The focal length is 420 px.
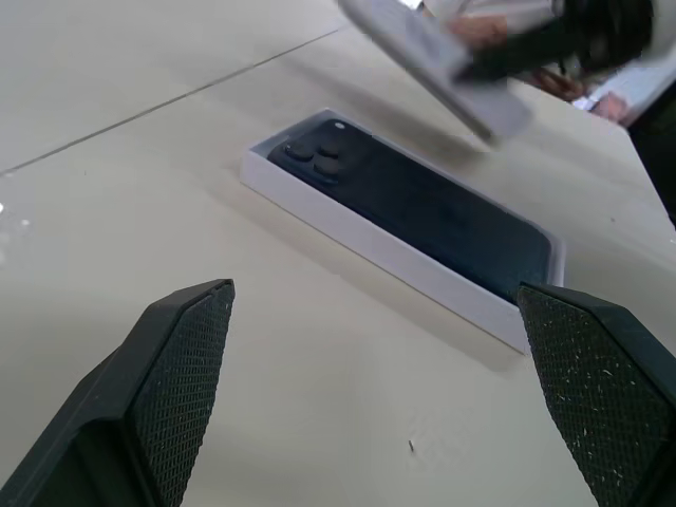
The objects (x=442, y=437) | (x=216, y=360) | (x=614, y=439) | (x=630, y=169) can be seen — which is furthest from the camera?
(x=630, y=169)

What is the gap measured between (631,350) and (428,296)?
13.6 centimetres

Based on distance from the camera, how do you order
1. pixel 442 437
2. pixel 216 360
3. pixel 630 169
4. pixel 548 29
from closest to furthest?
pixel 216 360
pixel 442 437
pixel 548 29
pixel 630 169

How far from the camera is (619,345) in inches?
2.62

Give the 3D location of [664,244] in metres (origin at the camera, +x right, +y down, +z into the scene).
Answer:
(0.279, -0.009, 0.349)

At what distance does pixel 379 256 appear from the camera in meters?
0.20

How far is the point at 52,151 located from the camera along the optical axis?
0.650 ft

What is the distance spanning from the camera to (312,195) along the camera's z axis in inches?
7.97

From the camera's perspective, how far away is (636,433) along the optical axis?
0.203 feet

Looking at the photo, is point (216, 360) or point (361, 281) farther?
point (361, 281)

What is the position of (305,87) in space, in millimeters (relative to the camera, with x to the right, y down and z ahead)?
(-26, -136, 335)

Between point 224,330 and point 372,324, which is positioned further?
point 372,324

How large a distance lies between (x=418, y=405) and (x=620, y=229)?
283mm

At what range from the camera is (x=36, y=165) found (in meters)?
0.19

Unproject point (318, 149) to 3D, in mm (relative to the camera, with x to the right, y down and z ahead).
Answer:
(-10, -58, 226)

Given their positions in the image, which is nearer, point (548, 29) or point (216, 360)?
point (216, 360)

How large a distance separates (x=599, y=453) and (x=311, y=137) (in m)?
0.20

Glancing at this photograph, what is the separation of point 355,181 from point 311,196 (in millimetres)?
27

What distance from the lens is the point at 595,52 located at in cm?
21.3

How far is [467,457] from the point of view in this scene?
151 mm

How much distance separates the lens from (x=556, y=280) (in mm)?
208
